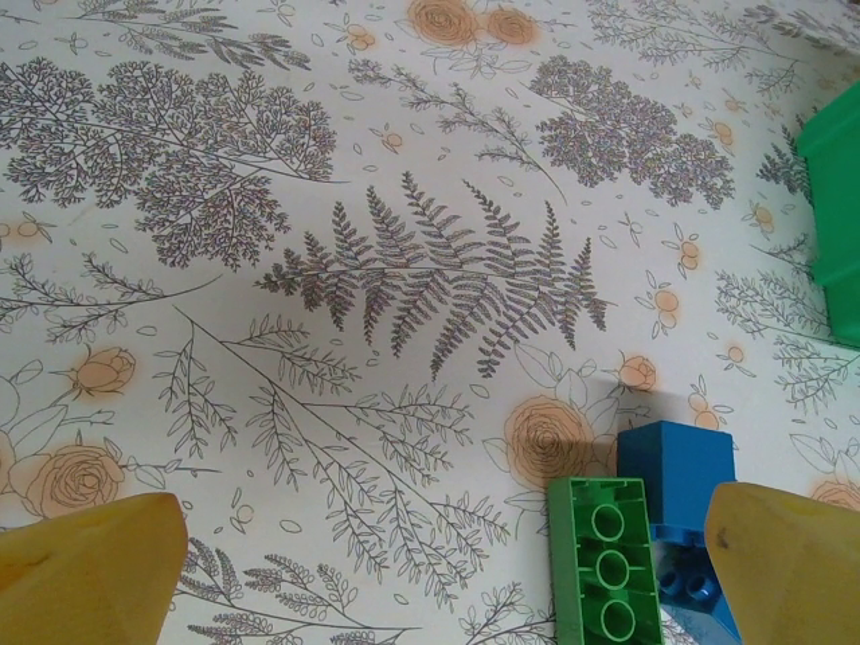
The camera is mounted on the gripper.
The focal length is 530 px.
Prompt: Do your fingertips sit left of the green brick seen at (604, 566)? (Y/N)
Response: Y.

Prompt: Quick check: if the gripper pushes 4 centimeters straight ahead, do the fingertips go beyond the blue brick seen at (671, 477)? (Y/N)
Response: N.

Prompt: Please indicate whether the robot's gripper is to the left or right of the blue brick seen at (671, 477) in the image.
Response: left

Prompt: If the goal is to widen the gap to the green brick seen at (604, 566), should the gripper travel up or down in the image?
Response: up

